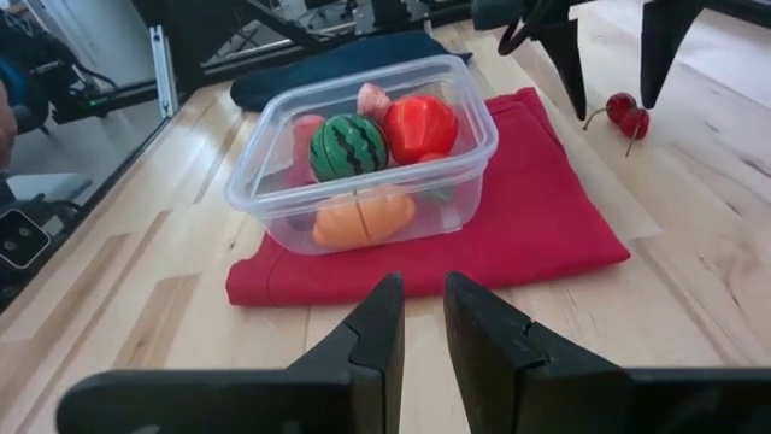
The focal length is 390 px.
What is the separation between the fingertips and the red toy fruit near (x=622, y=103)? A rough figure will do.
0.30 meters

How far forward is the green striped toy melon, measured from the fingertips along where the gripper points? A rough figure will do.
0.19 meters

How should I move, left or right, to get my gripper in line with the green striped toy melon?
left

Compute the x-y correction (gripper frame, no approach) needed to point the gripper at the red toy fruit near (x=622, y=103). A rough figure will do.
0.18 meters to the right and 0.03 meters up

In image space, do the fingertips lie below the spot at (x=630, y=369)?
no

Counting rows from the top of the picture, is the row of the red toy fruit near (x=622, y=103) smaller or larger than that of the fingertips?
smaller

